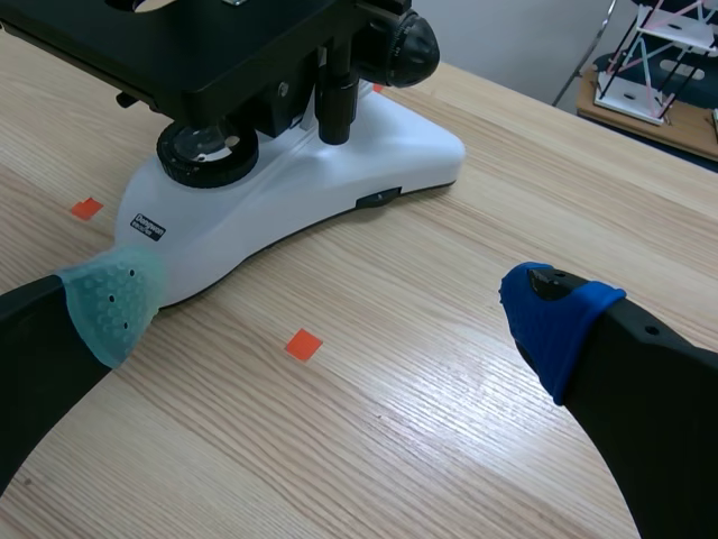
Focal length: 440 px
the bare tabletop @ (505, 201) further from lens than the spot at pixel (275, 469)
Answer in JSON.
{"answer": true}
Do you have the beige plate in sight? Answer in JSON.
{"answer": false}
